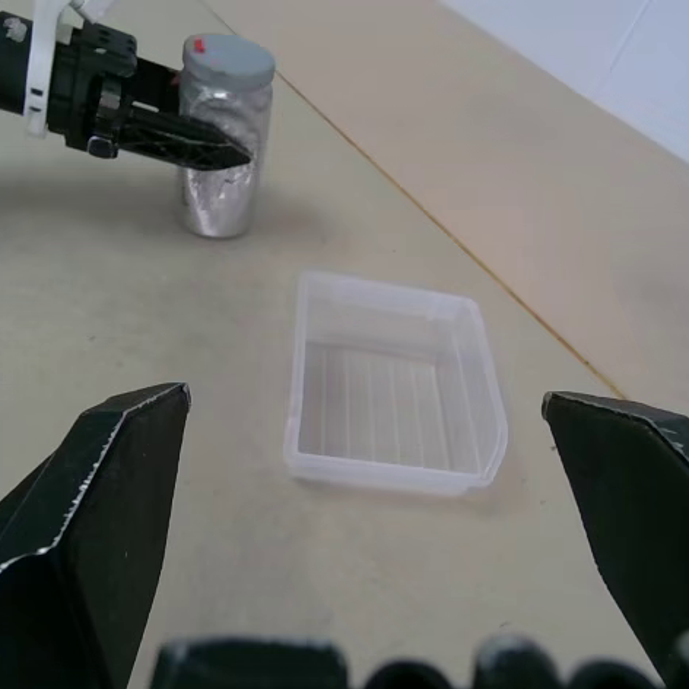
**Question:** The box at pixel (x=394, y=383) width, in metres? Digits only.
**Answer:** 0.104

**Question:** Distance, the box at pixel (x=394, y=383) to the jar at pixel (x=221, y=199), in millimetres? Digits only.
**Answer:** 148

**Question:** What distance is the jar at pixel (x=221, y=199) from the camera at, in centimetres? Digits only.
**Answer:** 33.8

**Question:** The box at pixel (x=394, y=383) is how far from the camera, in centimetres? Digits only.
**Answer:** 31.0

